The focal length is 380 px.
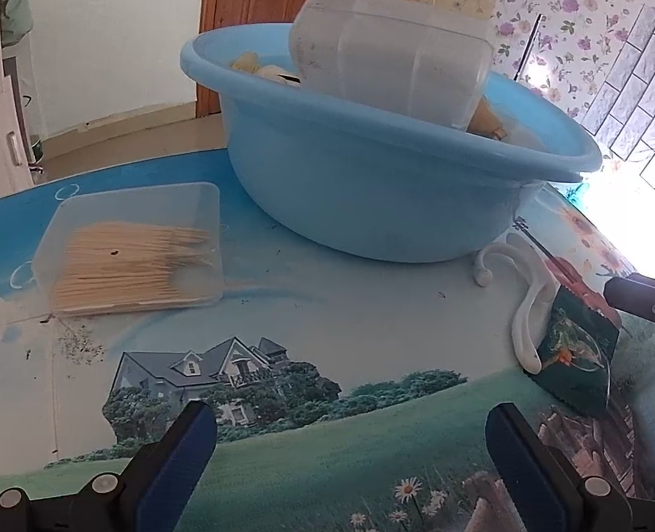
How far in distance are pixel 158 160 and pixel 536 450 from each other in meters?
0.280

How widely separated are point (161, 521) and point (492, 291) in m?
0.197

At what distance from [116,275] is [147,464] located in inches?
4.10

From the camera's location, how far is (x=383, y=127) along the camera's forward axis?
10.9 centimetres

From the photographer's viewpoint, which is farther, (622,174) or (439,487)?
(622,174)

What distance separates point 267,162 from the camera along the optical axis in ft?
0.547

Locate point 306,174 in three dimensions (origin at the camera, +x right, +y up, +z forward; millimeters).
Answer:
(-9, 38, 154)

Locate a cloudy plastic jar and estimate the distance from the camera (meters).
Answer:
(397, 57), 0.094 meters

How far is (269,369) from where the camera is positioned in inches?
5.73

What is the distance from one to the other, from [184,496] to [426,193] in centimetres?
13.2

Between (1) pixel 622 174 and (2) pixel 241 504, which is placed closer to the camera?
(2) pixel 241 504

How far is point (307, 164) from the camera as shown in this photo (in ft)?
0.491

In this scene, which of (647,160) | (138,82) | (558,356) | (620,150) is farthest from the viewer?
(138,82)

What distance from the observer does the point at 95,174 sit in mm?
233

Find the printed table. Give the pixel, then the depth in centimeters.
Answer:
(285, 321), 16.5 centimeters

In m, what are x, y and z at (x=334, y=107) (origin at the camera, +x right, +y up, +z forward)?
(0.002, 0.049, 0.110)

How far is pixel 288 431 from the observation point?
12.7cm

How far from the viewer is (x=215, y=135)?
1.401 meters

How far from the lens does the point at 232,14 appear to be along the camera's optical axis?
1.257 m
